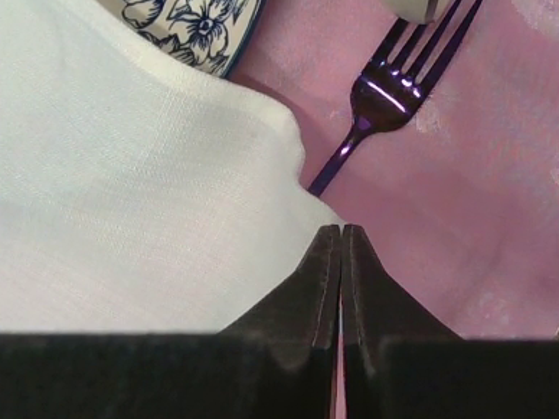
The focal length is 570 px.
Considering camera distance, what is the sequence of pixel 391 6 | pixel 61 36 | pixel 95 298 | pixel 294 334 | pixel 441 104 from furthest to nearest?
pixel 95 298 → pixel 61 36 → pixel 441 104 → pixel 391 6 → pixel 294 334

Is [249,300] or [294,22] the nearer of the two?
[294,22]

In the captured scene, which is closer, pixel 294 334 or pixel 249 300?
pixel 294 334

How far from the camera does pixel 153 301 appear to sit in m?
0.24

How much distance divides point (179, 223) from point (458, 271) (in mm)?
105

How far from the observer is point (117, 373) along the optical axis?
3.4cm

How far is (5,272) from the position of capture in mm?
248

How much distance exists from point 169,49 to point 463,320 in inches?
5.61

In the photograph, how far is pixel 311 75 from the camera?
0.649 ft

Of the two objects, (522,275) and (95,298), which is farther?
(95,298)

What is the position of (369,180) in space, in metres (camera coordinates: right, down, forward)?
(0.032, -0.010, 0.200)

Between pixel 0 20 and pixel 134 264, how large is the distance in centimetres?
10.7

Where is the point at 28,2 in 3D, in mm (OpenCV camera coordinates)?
(-94, -78, 218)

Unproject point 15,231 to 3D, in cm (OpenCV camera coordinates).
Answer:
(-10.4, 0.8, 23.9)

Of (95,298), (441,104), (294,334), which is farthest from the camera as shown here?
(95,298)

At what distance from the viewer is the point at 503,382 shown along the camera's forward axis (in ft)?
0.10

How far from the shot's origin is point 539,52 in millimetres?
169

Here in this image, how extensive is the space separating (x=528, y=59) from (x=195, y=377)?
6.73 inches

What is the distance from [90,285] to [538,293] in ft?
0.56

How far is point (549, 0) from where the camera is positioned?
0.17 m

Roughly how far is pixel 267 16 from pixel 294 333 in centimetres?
14.5

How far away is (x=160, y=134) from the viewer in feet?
0.68

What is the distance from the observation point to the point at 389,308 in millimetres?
89
